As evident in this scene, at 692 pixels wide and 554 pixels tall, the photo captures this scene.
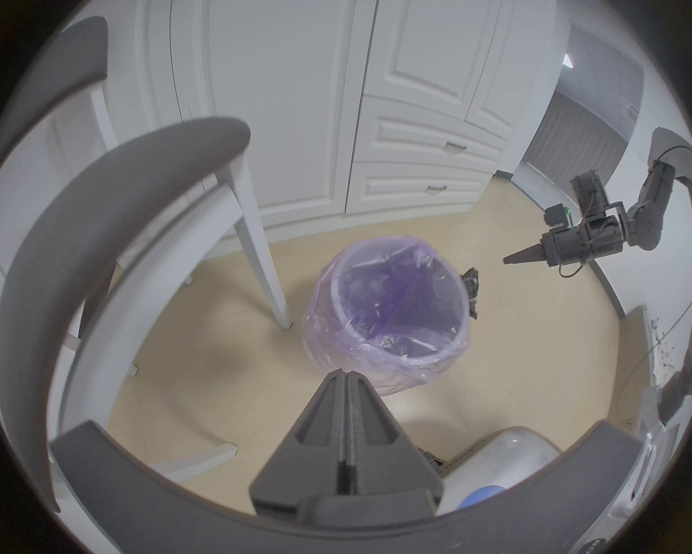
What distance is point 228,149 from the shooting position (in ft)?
0.347

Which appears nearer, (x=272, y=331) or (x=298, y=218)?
(x=272, y=331)

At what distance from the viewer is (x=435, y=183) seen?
0.658 meters

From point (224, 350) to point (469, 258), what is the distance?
3.028 ft

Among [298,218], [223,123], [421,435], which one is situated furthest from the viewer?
[298,218]

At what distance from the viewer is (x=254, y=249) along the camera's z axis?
0.225m

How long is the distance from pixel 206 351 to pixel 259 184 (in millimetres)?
456

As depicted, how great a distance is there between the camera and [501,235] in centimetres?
86.9

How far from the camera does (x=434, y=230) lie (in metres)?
0.779

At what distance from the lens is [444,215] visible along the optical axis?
0.872m

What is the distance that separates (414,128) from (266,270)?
56.2 cm

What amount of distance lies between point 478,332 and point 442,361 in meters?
0.415

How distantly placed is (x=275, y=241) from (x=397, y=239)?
0.455 m

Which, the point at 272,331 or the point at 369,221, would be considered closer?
the point at 272,331

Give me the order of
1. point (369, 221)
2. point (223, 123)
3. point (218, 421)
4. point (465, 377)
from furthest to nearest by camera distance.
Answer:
point (369, 221), point (465, 377), point (218, 421), point (223, 123)

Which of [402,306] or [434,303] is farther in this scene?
[402,306]

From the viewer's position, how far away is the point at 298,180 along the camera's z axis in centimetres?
47.1

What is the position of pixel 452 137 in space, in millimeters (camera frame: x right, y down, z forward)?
(367, -482, 493)

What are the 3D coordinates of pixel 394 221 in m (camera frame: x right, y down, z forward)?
(0.211, -0.243, 0.774)

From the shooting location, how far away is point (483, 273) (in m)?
0.665

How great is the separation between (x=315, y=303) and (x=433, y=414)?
409mm

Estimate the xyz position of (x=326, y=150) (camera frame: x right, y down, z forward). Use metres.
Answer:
(-0.049, -0.331, 0.428)

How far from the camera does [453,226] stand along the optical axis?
830 mm
